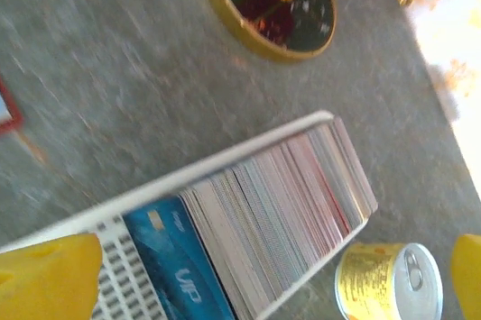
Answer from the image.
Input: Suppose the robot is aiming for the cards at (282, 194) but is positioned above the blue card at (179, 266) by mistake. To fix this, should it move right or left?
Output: Right
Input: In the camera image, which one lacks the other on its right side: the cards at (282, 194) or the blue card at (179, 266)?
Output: The cards
